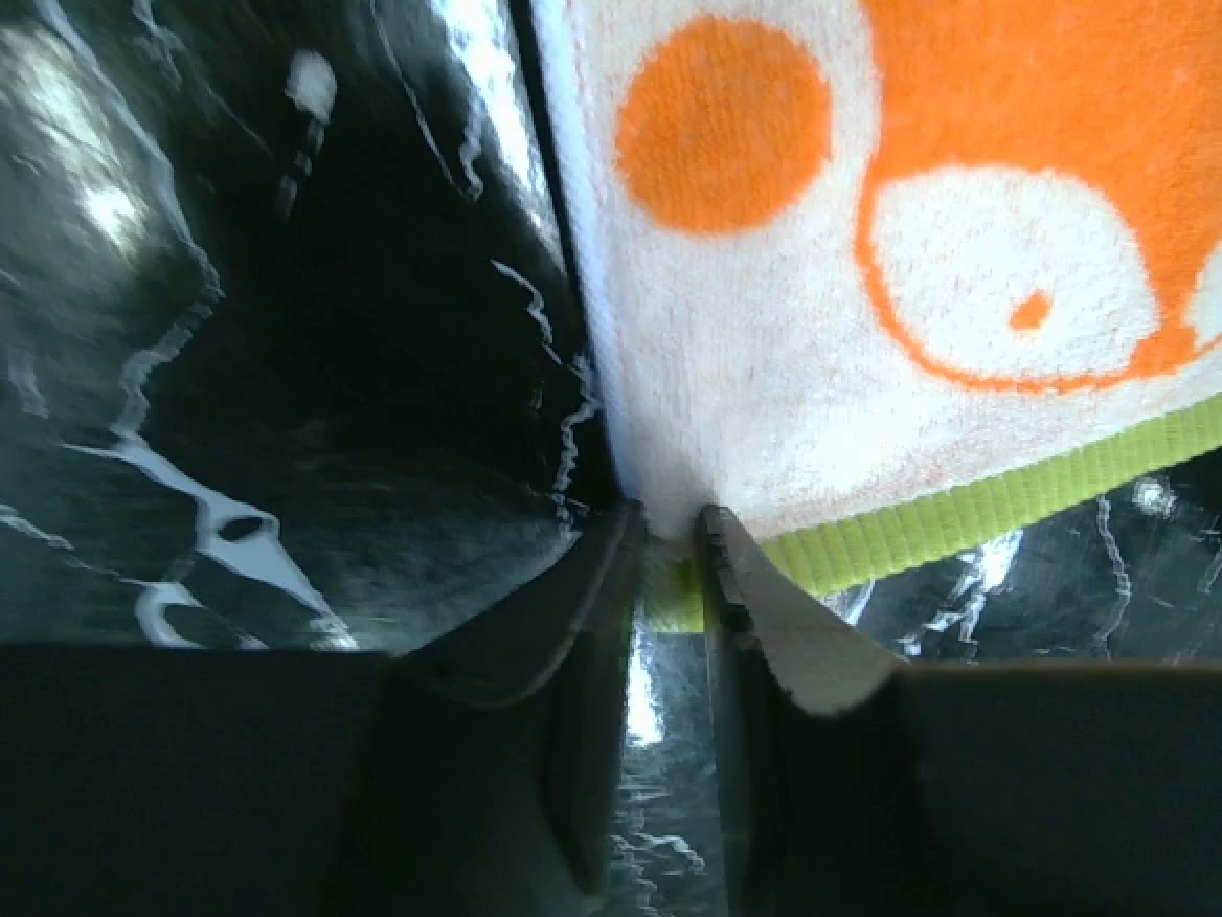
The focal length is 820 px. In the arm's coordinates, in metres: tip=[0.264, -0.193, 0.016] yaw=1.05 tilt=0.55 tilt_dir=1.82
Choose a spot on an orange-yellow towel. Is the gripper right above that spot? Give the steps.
Orange-yellow towel: pixel (955, 199)
Going straight down, the gripper lands at: (657, 521)
Offset right in the picture ≈ 0.055 m
Offset up in the picture ≈ 0.056 m
Picture right, in the arm's axes = (cos(yaw), sin(yaw)) = (cos(1.05), sin(1.05)) = (0.498, 0.867)
Picture up, in the arm's axes = (-sin(yaw), cos(yaw)) = (-0.867, 0.498)
Move = offset right · picture right + offset up · picture up = 0.055 · (0.498, 0.867) + 0.056 · (-0.867, 0.498) = (-0.021, 0.076) m
Goal = tip + move = (0.264, -0.193) + (-0.021, 0.076) = (0.243, -0.117) m
Length of the move = √((-0.021)² + 0.076²) = 0.079 m
Lined up (within 0.02 m)? 0.079 ≥ 0.02, so no
